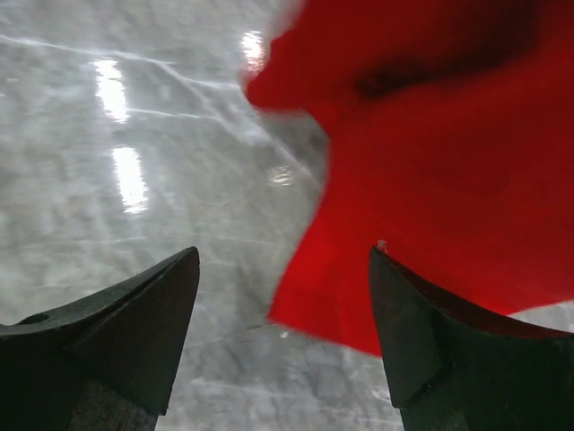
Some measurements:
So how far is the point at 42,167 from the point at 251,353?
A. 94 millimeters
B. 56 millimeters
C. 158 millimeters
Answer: C
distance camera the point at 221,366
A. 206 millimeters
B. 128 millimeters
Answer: A
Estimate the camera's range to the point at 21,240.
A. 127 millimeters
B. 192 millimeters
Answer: B
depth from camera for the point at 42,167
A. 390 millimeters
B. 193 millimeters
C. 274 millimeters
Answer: B
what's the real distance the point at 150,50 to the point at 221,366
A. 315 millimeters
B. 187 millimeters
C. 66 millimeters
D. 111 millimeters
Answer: B
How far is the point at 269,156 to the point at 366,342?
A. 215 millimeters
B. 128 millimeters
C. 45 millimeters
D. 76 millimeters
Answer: B
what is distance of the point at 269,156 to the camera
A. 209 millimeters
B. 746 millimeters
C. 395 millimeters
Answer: A
